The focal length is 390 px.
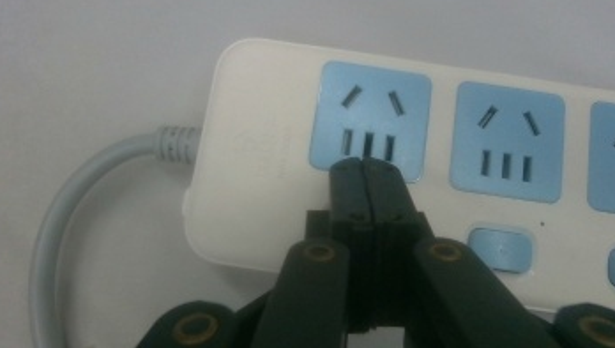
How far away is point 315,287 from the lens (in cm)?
6.4

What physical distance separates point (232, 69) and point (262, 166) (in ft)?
0.10

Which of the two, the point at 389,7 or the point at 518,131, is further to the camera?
the point at 389,7

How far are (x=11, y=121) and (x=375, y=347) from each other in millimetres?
157

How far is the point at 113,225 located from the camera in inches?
5.60

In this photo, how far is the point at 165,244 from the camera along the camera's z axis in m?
0.14

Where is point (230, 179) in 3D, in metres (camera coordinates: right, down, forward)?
(-0.022, 0.001, 0.114)

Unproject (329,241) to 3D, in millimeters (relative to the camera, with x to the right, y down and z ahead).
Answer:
(4, 13, 76)

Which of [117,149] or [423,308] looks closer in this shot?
[423,308]

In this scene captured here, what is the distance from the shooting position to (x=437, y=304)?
6.2cm

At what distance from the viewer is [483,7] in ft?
0.49

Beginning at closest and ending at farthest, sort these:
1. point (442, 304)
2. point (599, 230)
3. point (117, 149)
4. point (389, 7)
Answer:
1. point (442, 304)
2. point (599, 230)
3. point (117, 149)
4. point (389, 7)

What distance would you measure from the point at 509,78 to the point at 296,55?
6.7 centimetres

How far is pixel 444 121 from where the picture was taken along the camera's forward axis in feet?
0.37

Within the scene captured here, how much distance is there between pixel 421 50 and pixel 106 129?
125mm

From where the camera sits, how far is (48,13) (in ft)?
0.50

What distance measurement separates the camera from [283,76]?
117 millimetres

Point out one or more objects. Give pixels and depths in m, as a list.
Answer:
- power strip (262, 156): 0.114 m
